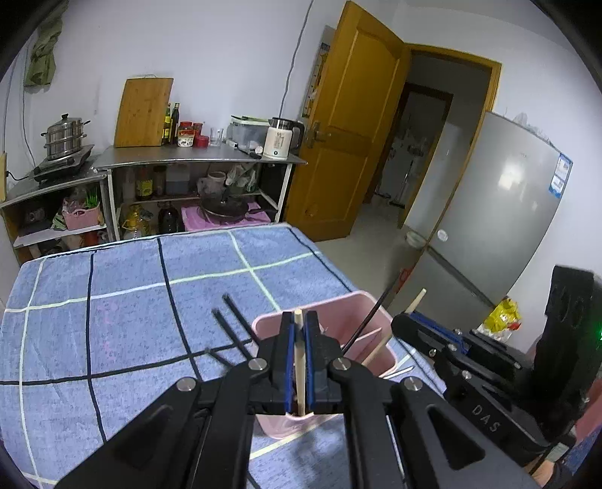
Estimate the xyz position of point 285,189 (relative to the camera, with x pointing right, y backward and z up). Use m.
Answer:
(-0.079, -1.388, 0.425)

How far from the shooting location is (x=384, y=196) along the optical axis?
3.53 m

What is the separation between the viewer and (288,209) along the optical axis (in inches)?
63.20

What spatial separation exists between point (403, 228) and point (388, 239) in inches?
23.40

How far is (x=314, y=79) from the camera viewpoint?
1360 millimetres

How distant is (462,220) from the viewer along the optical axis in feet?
2.81

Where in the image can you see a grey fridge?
(500, 211)

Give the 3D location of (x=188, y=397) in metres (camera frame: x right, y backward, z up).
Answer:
(-0.035, -0.058, -0.044)

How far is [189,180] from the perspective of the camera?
4.362 feet

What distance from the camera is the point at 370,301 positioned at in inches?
10.44

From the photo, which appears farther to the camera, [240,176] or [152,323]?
[240,176]

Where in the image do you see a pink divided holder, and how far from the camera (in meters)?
(341, 316), 0.271 meters

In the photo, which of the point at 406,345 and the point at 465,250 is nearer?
the point at 406,345

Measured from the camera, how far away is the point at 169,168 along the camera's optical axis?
1.18 meters

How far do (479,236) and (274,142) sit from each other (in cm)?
113.9

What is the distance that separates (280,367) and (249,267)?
1.308ft

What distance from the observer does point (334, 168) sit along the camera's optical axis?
160.7 cm

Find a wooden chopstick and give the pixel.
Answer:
(300, 361)

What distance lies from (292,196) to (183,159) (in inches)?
31.74
